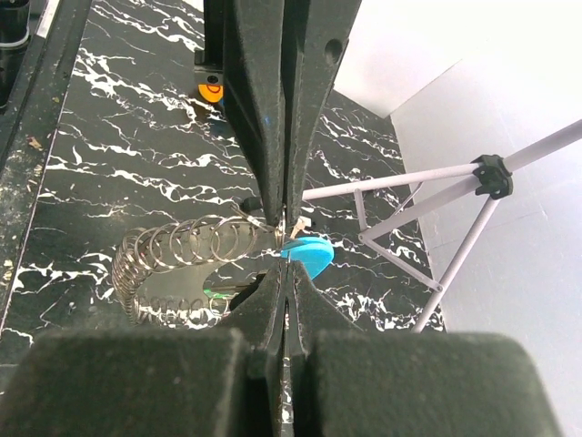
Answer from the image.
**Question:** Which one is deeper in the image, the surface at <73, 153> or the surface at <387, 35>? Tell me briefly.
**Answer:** The surface at <387, 35>.

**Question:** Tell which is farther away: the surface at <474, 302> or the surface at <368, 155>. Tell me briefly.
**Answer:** The surface at <368, 155>, it's more distant.

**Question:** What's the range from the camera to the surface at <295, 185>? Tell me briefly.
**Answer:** That's 162 millimeters.

